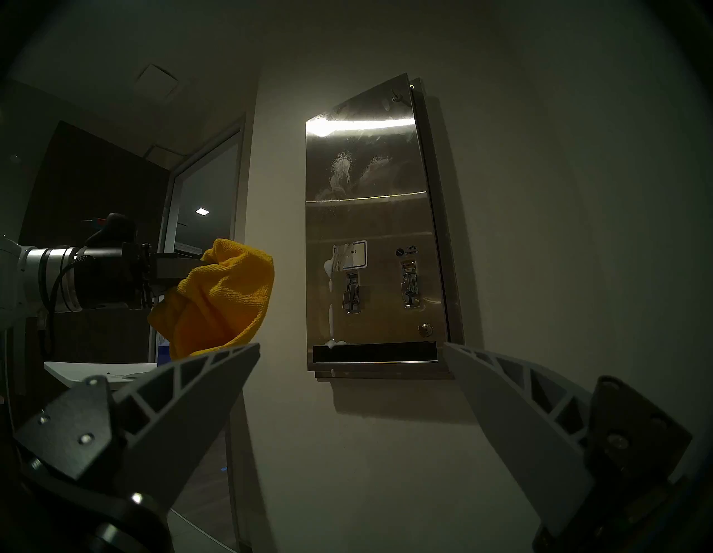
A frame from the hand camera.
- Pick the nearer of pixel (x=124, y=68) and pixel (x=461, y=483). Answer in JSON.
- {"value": "pixel (x=461, y=483)"}
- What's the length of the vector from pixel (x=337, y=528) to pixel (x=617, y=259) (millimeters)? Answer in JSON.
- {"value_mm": 788}
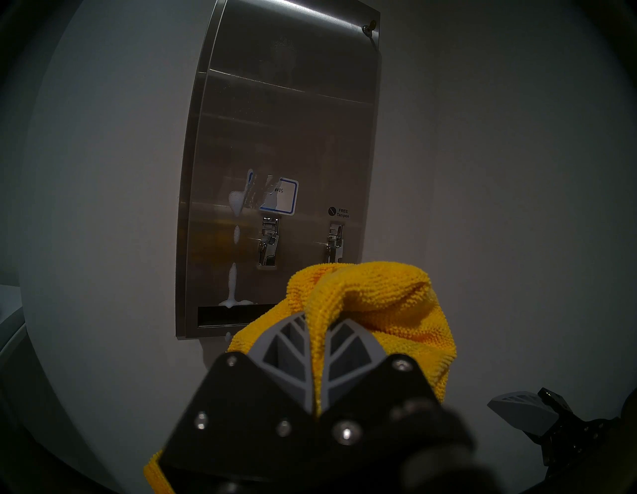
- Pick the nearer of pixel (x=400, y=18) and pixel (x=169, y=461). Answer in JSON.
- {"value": "pixel (x=169, y=461)"}
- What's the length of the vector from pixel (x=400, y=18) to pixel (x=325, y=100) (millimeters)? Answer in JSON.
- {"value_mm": 411}
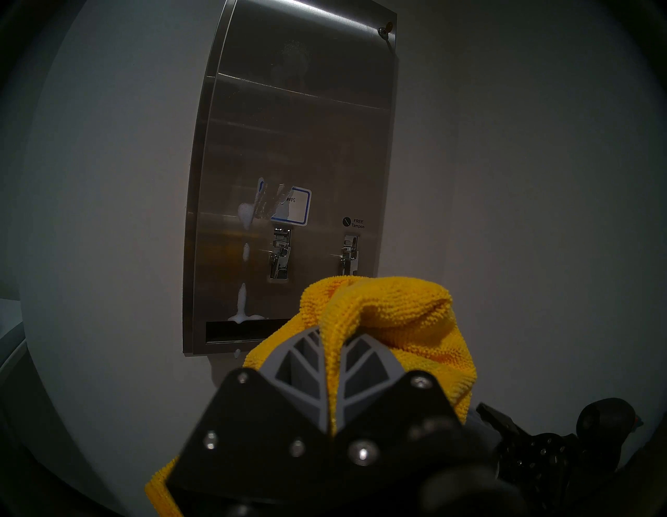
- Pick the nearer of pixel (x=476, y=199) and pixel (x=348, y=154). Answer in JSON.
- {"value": "pixel (x=348, y=154)"}
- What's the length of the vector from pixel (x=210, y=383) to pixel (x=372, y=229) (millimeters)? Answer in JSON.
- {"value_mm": 409}
